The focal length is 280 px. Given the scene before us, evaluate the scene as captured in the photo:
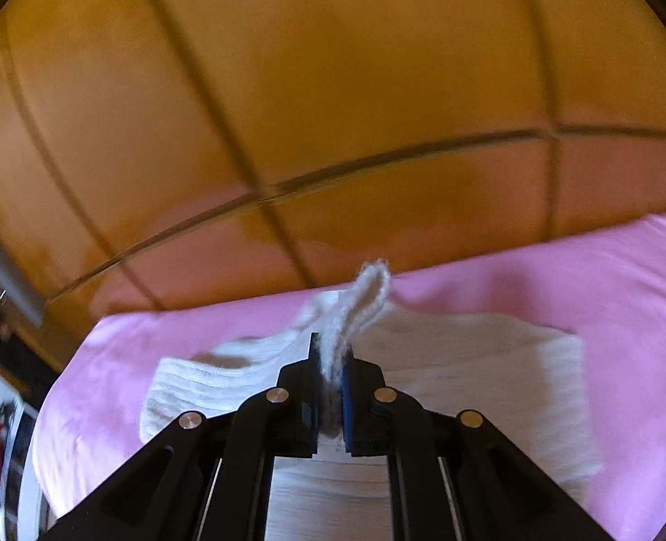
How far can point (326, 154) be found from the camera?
27.9 cm

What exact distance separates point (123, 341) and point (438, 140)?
0.62m

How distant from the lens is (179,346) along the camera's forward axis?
14.73 inches

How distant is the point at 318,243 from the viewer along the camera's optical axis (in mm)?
362

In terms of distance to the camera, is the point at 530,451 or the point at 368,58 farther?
the point at 368,58

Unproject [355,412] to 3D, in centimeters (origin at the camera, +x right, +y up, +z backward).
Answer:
(0.7, -4.2, -7.5)

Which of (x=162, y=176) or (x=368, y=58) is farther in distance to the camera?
(x=162, y=176)

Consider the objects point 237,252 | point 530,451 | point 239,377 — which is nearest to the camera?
point 530,451

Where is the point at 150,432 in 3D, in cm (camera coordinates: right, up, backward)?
(-22.0, -19.6, -24.4)

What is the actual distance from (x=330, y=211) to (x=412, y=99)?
160 millimetres

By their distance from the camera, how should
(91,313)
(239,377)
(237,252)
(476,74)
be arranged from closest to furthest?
(476,74)
(239,377)
(237,252)
(91,313)

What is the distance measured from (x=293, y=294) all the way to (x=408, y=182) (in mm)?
211

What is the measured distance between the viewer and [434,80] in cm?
21.1

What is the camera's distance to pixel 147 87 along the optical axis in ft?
0.69

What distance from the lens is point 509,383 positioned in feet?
0.61

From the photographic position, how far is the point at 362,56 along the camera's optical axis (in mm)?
203

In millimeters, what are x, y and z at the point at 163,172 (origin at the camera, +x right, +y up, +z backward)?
(-215, 125, -295)

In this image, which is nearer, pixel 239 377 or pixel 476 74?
pixel 476 74

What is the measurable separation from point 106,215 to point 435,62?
50.3 cm

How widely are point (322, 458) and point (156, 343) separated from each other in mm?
362

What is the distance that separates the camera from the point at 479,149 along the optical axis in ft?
0.83

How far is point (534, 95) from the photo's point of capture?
0.19 metres

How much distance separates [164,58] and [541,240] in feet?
1.72
